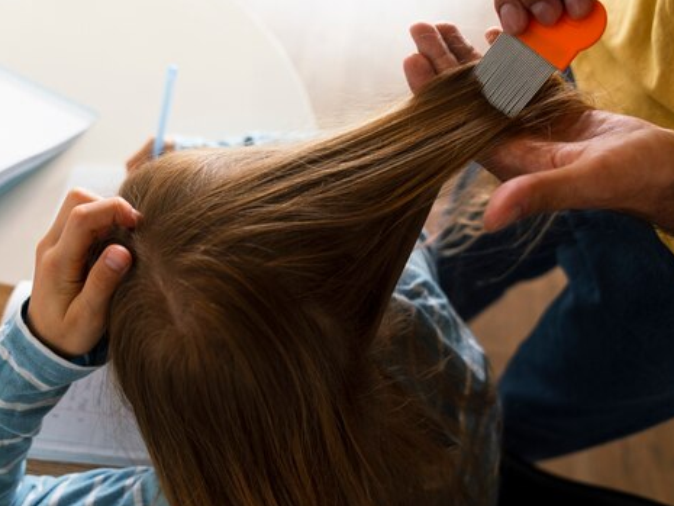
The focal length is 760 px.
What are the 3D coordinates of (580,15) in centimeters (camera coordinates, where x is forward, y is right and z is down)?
(62, 20, -19)

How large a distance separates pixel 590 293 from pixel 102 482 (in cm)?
56

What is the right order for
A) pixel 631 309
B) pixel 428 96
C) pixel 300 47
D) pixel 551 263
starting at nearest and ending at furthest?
pixel 428 96 < pixel 631 309 < pixel 551 263 < pixel 300 47

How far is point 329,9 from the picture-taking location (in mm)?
1874

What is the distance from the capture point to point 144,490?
0.64 m

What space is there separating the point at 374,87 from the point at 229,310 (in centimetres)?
129

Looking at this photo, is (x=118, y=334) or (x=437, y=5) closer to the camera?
(x=118, y=334)

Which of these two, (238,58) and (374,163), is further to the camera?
(238,58)

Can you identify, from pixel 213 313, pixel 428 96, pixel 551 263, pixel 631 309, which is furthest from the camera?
pixel 551 263

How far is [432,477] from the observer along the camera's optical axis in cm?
69

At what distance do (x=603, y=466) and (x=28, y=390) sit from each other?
115 centimetres

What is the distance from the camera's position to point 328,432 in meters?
0.58

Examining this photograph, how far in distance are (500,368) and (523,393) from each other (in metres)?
0.41

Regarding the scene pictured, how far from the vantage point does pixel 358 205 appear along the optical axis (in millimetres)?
563

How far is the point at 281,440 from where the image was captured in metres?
0.57

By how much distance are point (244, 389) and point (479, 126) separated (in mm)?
269

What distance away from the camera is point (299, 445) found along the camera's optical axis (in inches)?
22.6

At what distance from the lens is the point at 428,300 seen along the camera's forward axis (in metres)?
0.76

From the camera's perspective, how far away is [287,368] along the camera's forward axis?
55 cm

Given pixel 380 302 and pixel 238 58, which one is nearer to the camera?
pixel 380 302

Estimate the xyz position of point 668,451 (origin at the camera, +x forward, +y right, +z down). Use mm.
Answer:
(1458, 638, 382)

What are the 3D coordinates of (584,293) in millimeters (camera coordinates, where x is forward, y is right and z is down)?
(889, 291, 48)

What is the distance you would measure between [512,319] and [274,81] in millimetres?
852
